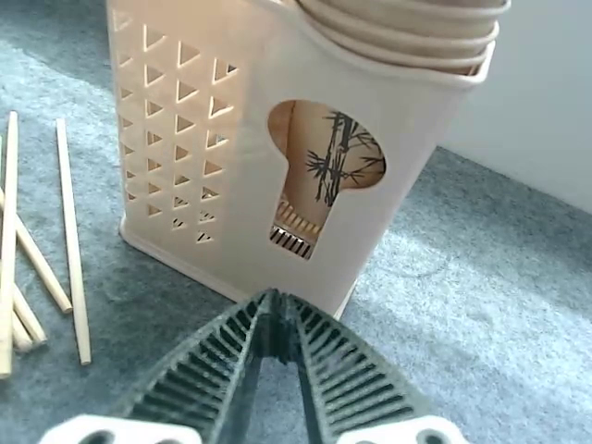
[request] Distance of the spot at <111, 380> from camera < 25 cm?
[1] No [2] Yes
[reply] [2]
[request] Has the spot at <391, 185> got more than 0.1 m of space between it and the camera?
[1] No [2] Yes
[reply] [2]
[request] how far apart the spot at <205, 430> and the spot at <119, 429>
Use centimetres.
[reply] 1.5 cm
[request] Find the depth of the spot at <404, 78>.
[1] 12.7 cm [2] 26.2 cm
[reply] [1]
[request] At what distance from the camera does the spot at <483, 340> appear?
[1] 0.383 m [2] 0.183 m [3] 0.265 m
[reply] [3]
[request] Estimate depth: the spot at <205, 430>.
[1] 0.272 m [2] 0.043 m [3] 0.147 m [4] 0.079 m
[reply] [4]
